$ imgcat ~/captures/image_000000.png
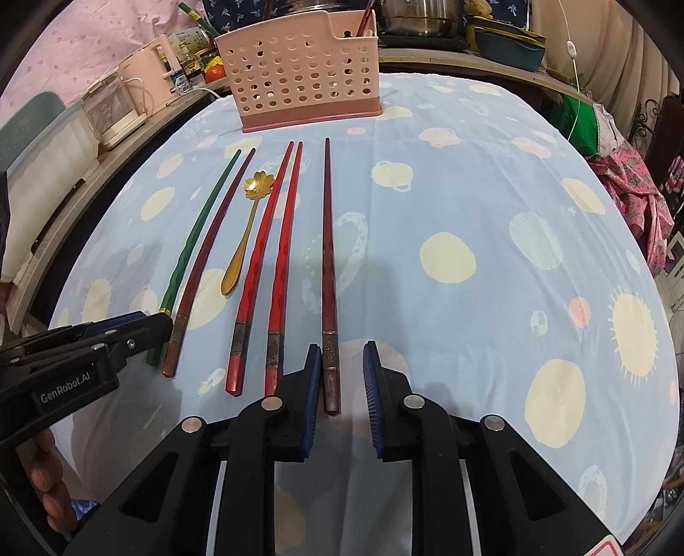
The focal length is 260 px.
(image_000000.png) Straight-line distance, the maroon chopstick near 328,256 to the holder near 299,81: 23.5 cm.
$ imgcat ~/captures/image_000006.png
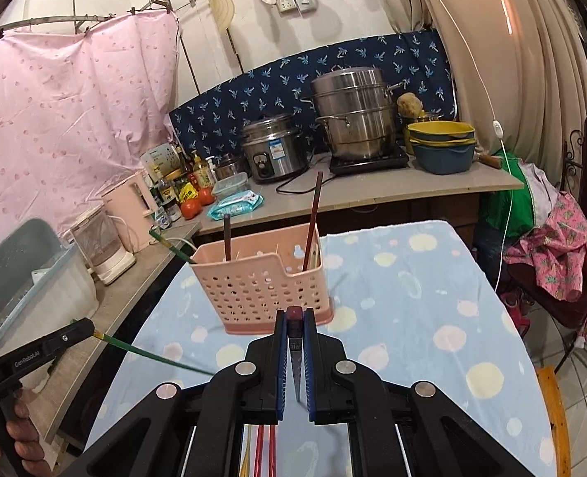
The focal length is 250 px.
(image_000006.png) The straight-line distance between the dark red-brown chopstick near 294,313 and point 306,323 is 1.0 cm.
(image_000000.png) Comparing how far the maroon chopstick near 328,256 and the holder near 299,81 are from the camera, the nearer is the maroon chopstick.
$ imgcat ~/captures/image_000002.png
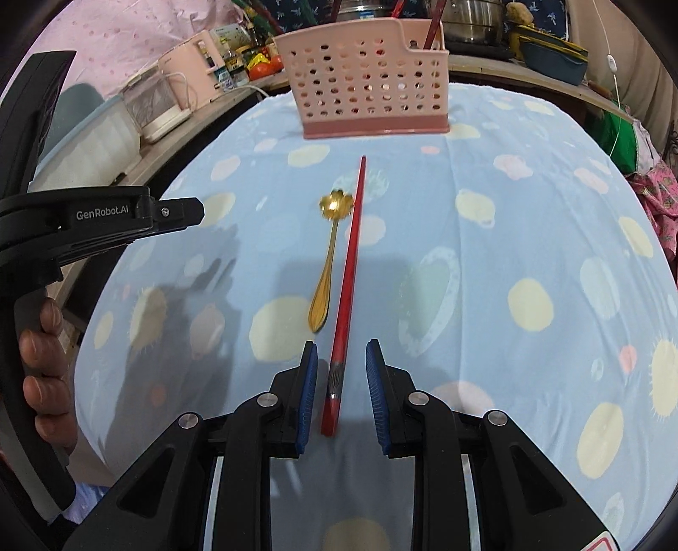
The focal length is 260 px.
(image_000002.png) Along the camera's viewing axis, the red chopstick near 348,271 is 17.1 cm out.
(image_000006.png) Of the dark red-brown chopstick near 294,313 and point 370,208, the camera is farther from point 370,208.
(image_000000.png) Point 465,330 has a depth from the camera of 12.2 cm.
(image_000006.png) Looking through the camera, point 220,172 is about 120.2 cm away.
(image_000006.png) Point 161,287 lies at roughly 63.2 cm from the camera.
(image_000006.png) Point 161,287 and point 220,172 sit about 73.2 cm from each other.
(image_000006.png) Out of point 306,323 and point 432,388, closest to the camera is point 432,388.
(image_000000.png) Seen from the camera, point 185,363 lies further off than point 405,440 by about 6.7 cm.
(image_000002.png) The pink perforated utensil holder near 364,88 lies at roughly 22.9 cm from the camera.
